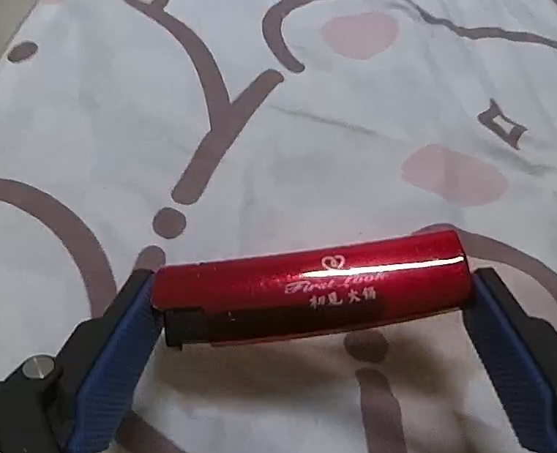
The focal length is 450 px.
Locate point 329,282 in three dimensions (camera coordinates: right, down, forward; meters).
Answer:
(0.012, 0.014, 0.107)

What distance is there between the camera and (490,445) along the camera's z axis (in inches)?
4.66

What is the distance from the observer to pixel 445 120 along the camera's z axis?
0.196 metres

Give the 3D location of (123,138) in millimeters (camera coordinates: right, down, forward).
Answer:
(-67, -36, 183)

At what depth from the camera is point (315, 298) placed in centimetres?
10.7

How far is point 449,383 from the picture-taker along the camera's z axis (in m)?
0.131

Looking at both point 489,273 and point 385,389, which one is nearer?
point 489,273

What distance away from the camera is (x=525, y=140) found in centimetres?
19.2

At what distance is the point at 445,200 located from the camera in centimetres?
17.2

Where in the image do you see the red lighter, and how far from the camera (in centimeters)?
[309, 296], 10.7 centimeters

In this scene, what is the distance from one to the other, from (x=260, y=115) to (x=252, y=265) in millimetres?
99

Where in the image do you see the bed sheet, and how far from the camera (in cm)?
(387,93), 20.4 cm

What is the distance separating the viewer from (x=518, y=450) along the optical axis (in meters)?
0.116

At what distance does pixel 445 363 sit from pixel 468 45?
0.608ft

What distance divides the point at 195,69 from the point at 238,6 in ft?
0.208

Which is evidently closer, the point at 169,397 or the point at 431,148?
the point at 169,397

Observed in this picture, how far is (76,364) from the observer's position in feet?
0.265

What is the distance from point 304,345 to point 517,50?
0.721 feet

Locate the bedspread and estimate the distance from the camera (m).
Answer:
(314, 64), 0.213 m

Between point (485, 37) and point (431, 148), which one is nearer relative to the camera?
point (431, 148)
